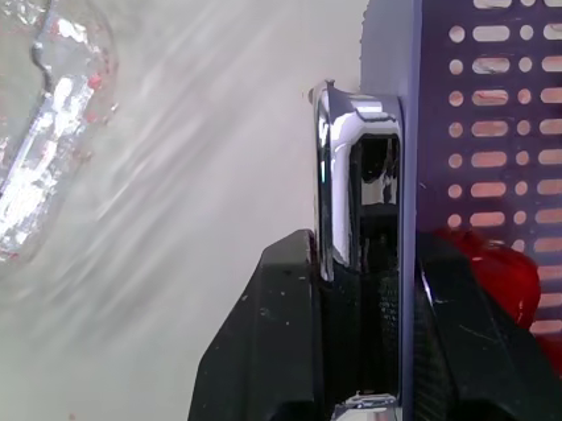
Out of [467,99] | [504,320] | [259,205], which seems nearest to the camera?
[504,320]

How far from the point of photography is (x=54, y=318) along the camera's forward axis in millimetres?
237

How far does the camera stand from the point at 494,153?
12.8cm

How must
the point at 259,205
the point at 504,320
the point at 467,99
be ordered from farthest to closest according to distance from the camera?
the point at 259,205
the point at 467,99
the point at 504,320

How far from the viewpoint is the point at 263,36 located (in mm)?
241

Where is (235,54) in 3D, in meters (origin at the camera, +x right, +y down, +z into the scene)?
(-0.021, -0.073, 0.241)

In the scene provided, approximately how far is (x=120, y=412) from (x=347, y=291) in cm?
19.5

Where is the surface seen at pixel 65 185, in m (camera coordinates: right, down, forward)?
(-0.099, -0.012, 0.241)

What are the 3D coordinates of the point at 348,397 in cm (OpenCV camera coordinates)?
(1.0, 2.7, 7.4)

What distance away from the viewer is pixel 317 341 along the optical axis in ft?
0.211

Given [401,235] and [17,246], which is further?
[17,246]

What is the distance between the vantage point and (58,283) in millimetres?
238

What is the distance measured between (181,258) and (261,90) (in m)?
0.085

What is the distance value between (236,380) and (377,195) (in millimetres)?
29

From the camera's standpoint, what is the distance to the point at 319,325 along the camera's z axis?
0.068m

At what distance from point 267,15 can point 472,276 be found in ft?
0.655

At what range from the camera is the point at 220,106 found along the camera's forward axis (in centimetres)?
24.0

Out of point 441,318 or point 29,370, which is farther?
point 29,370

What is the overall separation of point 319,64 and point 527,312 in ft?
0.514

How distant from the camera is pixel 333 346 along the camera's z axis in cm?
7.4

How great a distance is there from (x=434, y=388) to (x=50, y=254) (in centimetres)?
21.6

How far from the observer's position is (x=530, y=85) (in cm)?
12.6

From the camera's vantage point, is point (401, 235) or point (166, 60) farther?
point (166, 60)
